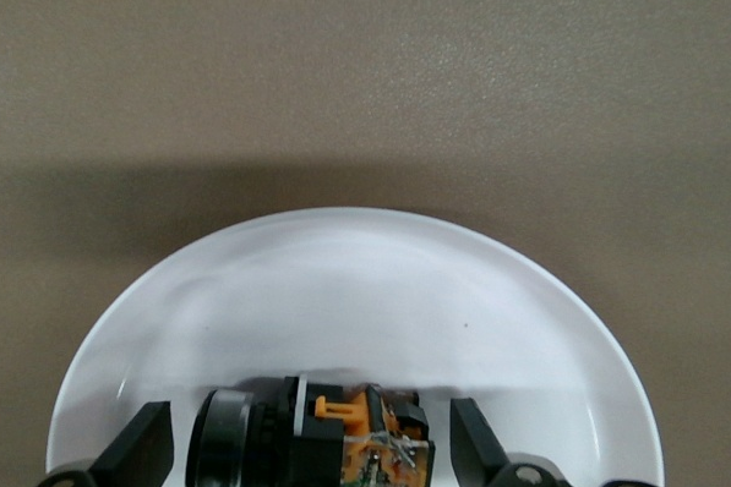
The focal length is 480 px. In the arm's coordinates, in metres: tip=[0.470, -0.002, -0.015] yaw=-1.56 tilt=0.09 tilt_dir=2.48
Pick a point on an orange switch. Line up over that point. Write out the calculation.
Orange switch: at (316, 461)
Spot straight below the gripper: (310, 409)
Error right in the picture ≈ 0.006 m
Error up in the picture ≈ 0.005 m (measured in the arm's xy plane; from this camera angle, the point appears below the landing spot)
Picture right, in the arm's axes = (cos(yaw), sin(yaw)) = (cos(-1.56), sin(-1.56)) = (0.011, -1.000)
Picture up, in the arm's axes = (-sin(yaw), cos(yaw)) = (1.000, 0.011)
Move = error right × picture right + error up × picture up = 0.006 × (0.011, -1.000) + 0.005 × (1.000, 0.011) = (0.005, -0.006) m
New position = tip + move = (0.470, -0.002) + (0.005, -0.006) = (0.475, -0.008) m
Distance to move = √(0.005² + (-0.006)²) = 0.008 m
Lined up to begin with (within 0.02 m)? 0.008 < 0.02, so yes
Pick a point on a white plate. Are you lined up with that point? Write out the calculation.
White plate: at (352, 296)
Spot straight below the gripper: (310, 409)
Error right in the picture ≈ 0.015 m
Error up in the picture ≈ 0.043 m
Picture right, in the arm's axes = (cos(yaw), sin(yaw)) = (cos(-1.56), sin(-1.56)) = (0.011, -1.000)
Picture up, in the arm's axes = (-sin(yaw), cos(yaw)) = (1.000, 0.011)
Move = error right × picture right + error up × picture up = 0.015 × (0.011, -1.000) + 0.043 × (1.000, 0.011) = (0.043, -0.015) m
New position = tip + move = (0.470, -0.002) + (0.043, -0.015) = (0.513, -0.017) m
Distance to move = √(0.043² + (-0.015)²) = 0.046 m
Lined up (within 0.02 m)? 0.046 ≥ 0.02, so no
